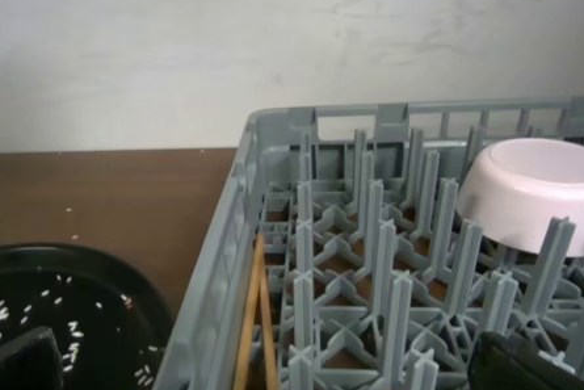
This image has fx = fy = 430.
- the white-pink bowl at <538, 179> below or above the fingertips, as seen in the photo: above
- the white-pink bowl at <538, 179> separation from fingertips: 29.0 cm
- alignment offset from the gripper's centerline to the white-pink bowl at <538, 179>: right by 19.7 cm / down by 4.3 cm
